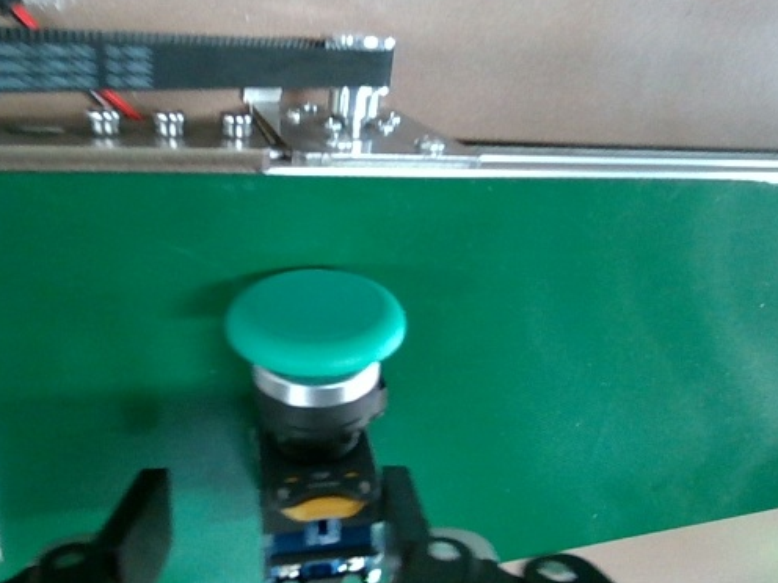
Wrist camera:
Query: Range to the green button?
Result: 134 mm
Query: teleop here, will the green button fit between the pads at 73 mm open? True or false?
Result: true
